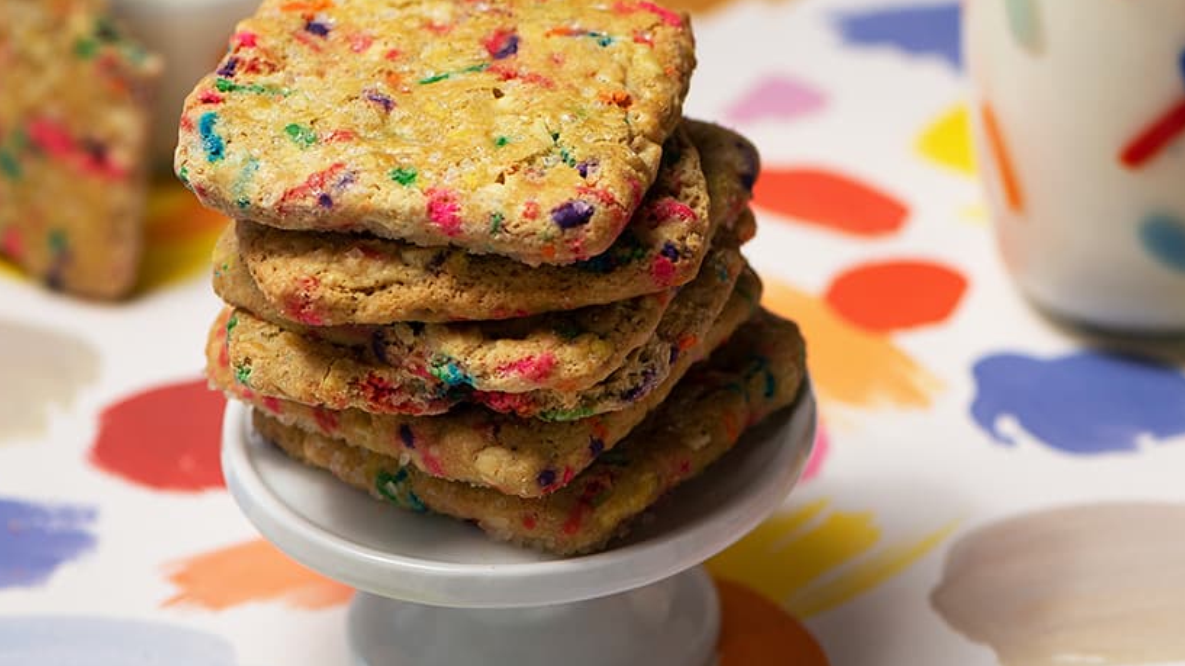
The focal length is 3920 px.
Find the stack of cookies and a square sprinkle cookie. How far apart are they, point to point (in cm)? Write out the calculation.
Stack of cookies: pixel (483, 243), depth: about 55.2 cm
Square sprinkle cookie: pixel (440, 106), depth: about 57.4 cm
Offset across the image: about 2.1 cm
Depth offset = 57.4 - 55.2 = 2.2 cm
Total distance = sqrt(offset across the image^2 + depth offset^2) = sqrt(2.1^2 + 2.2^2) = 3.0 cm
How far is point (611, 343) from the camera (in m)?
0.564
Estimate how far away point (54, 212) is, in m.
0.718
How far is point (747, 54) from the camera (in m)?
0.792
